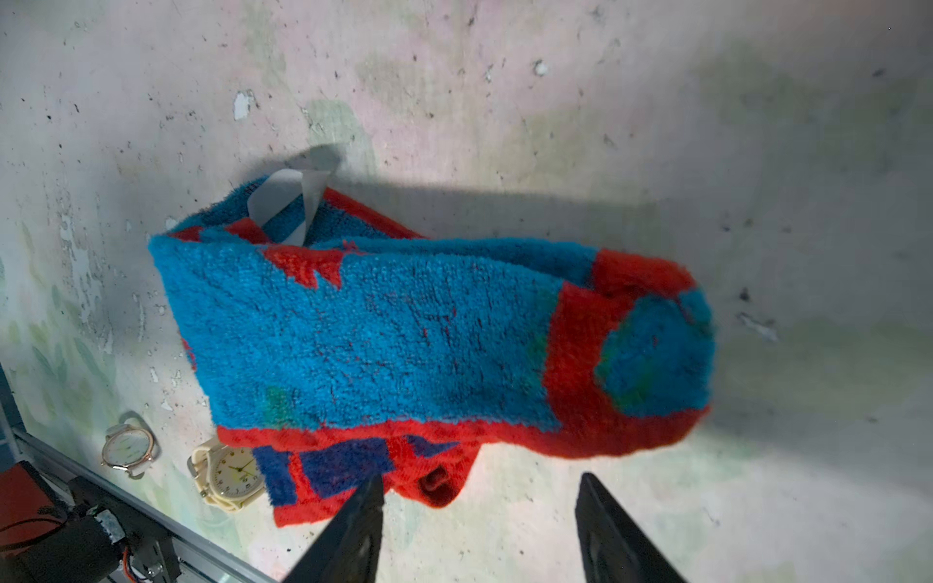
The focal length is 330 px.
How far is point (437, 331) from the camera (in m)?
0.10
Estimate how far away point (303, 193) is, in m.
0.14
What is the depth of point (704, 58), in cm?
9.0
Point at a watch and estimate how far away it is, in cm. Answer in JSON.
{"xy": [221, 466], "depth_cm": 20.1}
